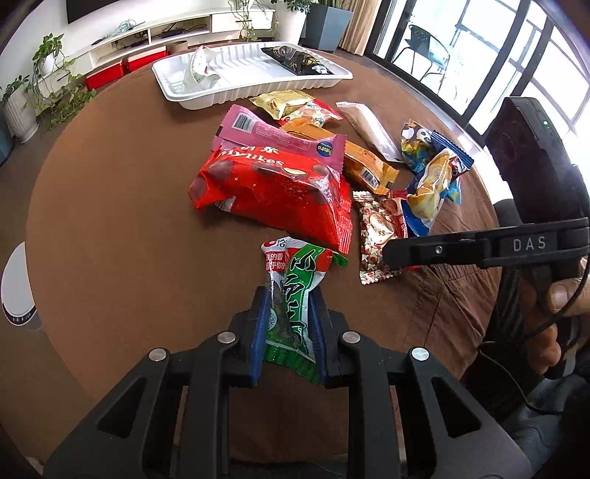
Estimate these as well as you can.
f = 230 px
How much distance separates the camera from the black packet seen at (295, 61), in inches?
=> 12.1 in, roughly.
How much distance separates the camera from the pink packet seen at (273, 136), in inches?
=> 7.3 in, roughly.
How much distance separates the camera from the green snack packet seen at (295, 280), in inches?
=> 4.7 in, roughly.
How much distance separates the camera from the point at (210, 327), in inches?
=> 5.4 in, roughly.
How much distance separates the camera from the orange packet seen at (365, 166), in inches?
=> 7.5 in, roughly.
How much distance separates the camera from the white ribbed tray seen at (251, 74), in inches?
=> 12.1 in, roughly.
